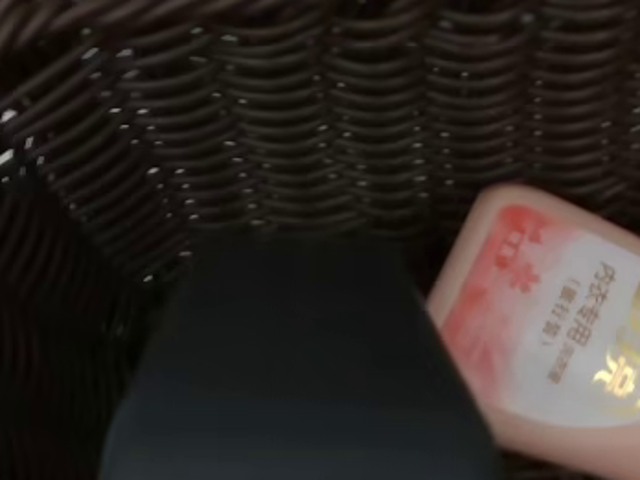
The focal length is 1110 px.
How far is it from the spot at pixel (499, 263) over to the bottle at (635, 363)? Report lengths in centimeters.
Estimated: 3.0 cm.
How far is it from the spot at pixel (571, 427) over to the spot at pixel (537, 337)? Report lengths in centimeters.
Estimated: 1.7 cm.
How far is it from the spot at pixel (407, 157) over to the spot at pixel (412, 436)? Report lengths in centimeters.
Estimated: 13.4 cm.
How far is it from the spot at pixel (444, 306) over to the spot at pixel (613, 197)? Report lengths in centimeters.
Estimated: 5.4 cm.
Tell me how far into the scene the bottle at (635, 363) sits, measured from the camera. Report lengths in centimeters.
20.9 cm from the camera.
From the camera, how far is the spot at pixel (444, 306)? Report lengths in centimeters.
Looks like 21.5 cm.
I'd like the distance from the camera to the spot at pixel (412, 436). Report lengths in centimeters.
Close to 10.4 cm.
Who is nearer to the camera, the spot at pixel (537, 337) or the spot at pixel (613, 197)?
The spot at pixel (537, 337) is closest.
